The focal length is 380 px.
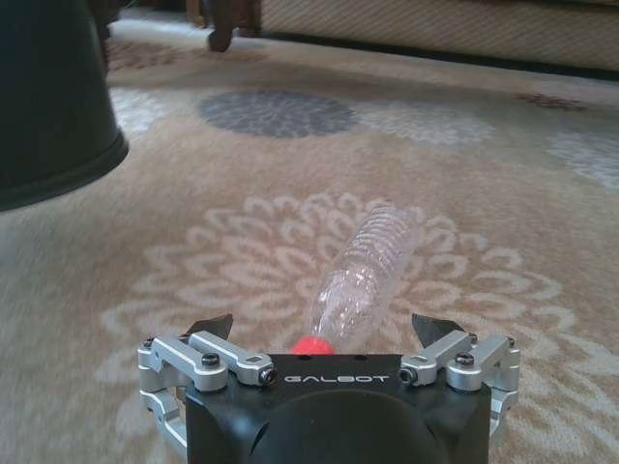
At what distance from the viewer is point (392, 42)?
1704 mm

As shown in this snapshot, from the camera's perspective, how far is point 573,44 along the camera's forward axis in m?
1.519

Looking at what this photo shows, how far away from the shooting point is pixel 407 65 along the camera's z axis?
61.08 inches

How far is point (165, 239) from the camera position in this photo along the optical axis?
428 millimetres

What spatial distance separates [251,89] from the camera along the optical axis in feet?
3.360

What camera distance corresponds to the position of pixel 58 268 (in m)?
0.375

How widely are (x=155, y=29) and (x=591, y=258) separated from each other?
2077 mm

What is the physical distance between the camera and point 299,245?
437mm

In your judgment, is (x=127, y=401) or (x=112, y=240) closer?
(x=127, y=401)

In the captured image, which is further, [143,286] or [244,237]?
[244,237]

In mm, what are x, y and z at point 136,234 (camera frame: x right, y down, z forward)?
(-191, 0, 432)

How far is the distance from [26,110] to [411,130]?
0.704 metres

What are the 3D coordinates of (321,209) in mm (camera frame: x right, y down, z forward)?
(23, -33, 508)

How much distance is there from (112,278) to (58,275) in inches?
2.07

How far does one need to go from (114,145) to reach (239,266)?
0.553 feet

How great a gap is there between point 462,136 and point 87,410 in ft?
2.644

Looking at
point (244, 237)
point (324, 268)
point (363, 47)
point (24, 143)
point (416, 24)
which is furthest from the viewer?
point (363, 47)

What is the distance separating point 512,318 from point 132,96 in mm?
901

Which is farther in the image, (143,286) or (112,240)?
(112,240)

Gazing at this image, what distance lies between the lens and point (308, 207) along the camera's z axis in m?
0.511

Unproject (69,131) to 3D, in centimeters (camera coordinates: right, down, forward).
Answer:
(-19.7, -8.6, 31.5)

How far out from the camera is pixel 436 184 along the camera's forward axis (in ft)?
1.975

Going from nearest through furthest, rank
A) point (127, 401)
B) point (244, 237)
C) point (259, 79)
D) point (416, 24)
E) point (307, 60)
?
point (127, 401) < point (244, 237) < point (259, 79) < point (307, 60) < point (416, 24)
